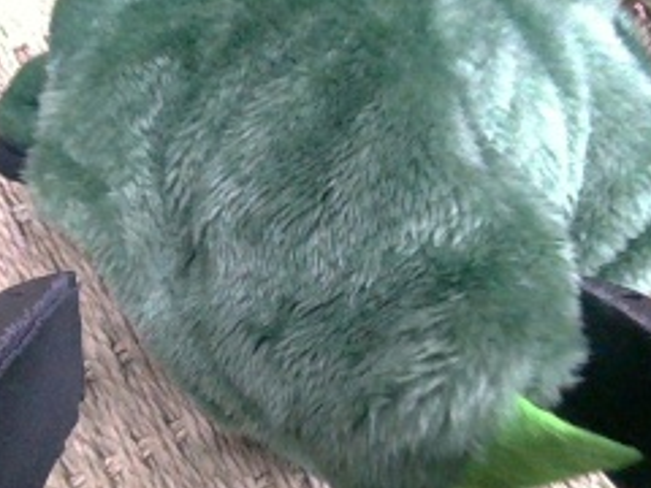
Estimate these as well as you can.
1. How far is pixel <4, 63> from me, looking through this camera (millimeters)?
Approx. 175 millimeters
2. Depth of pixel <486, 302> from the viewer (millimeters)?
Approx. 87 millimeters
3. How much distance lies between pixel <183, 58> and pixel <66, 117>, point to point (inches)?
Approx. 1.0 inches
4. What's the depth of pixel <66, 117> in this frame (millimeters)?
Approx. 112 millimeters
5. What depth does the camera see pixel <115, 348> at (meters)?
Approx. 0.163 meters
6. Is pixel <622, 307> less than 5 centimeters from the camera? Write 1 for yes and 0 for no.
0
